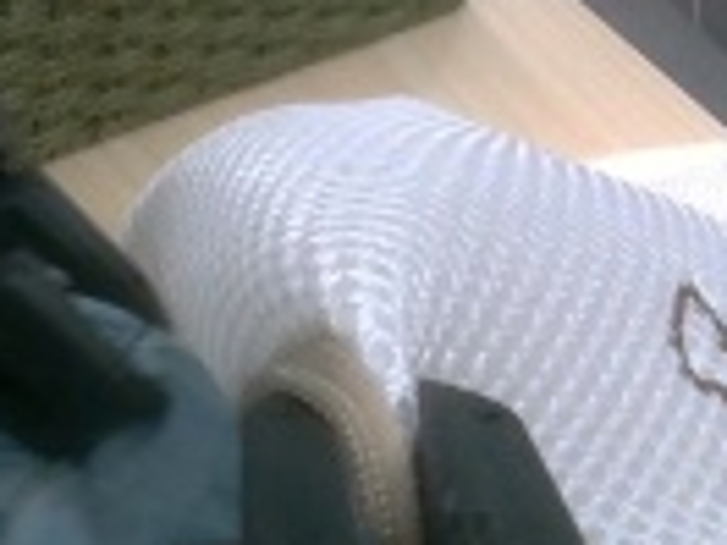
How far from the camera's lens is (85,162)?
36.0 centimetres

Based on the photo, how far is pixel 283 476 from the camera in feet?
0.300

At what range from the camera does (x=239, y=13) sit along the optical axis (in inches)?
14.73

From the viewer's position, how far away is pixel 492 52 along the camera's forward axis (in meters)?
0.467

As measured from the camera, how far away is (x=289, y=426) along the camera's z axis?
103 mm

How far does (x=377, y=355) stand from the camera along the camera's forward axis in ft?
0.378

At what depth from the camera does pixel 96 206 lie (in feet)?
1.151

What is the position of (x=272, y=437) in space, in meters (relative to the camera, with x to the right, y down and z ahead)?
(-0.008, 0.014, 0.100)

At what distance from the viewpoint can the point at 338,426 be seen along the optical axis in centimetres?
10.3

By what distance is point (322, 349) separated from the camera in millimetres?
117
